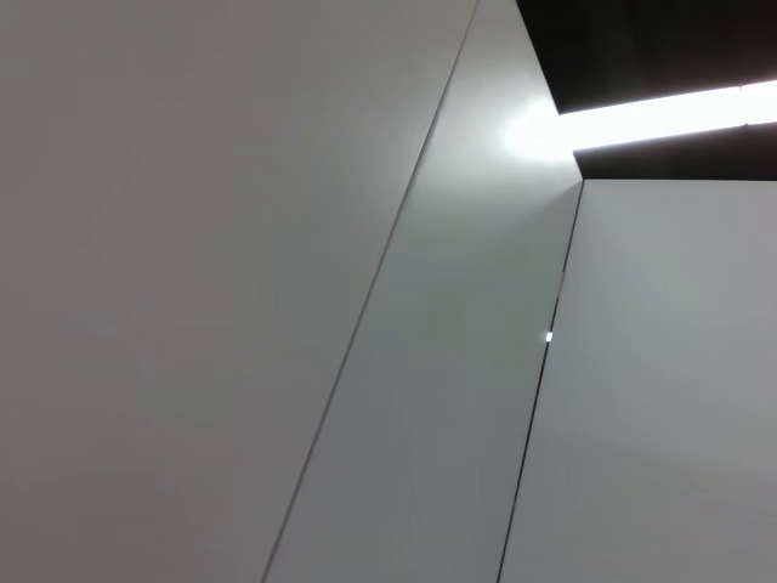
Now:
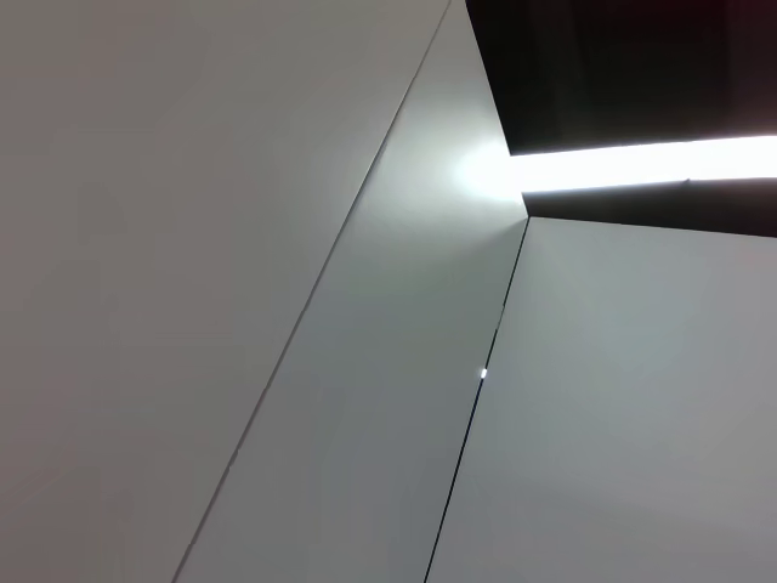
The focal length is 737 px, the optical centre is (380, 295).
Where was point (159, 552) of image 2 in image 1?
[254, 529]
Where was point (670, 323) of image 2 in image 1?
[737, 276]
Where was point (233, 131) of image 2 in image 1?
[290, 127]
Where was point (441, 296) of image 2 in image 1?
[499, 268]
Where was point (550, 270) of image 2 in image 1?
[608, 231]
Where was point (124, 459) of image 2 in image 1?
[216, 445]
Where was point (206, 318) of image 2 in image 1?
[279, 308]
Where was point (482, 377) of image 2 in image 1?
[547, 340]
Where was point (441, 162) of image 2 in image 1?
[490, 133]
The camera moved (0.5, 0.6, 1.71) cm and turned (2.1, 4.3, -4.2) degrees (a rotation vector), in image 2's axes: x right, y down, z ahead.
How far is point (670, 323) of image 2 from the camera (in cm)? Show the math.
Match in image 1: (737, 276)
Lens distortion: small
With the camera's turn undone = (737, 276) rotated by (-2.1, -4.3, 4.2) degrees = (671, 327)
Disparity in y = 327 − 323 = 4 px, too small to triangulate
Estimated depth ≈ 97.1 cm
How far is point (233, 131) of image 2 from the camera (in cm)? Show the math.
Match in image 1: (290, 127)
Lens distortion: small
With the camera's turn undone = (290, 127) rotated by (-2.1, -4.3, 4.2) degrees = (246, 145)
Disparity in y = 145 − 131 = 14 px
Pixels from centre = 145 − 295 = -150 px
Depth = (focal length × move down − pixels from centre × move ahead) ÷ disparity = (737 × 0.6 − (-150) × 1.71) ÷ 14 = (442.2 − (-256.5)) ÷ 14 = 698.7 ÷ 14 = 49.9 cm
